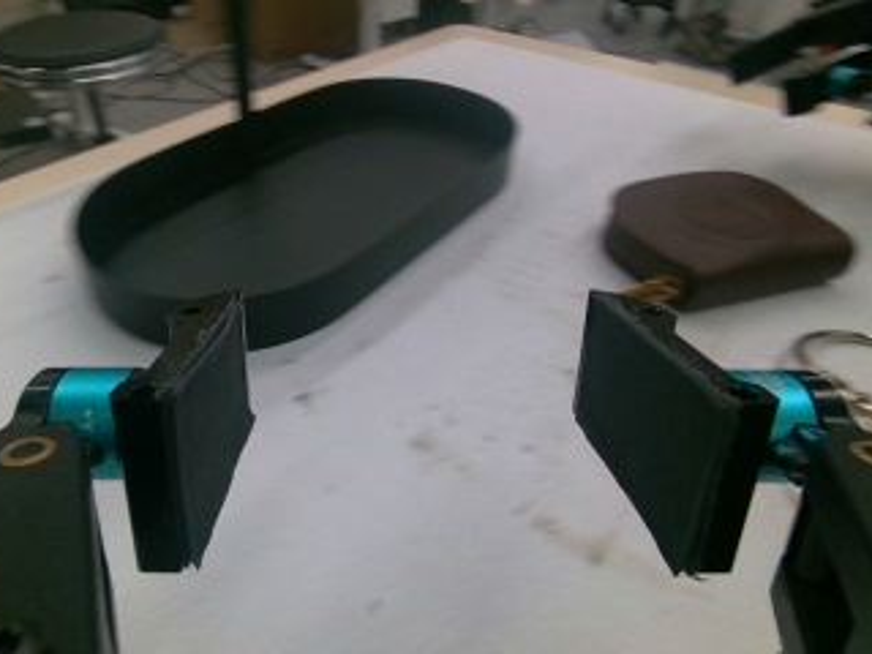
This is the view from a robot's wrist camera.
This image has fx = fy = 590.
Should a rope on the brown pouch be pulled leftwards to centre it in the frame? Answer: Yes.
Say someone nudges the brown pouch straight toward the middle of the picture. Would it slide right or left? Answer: Left.
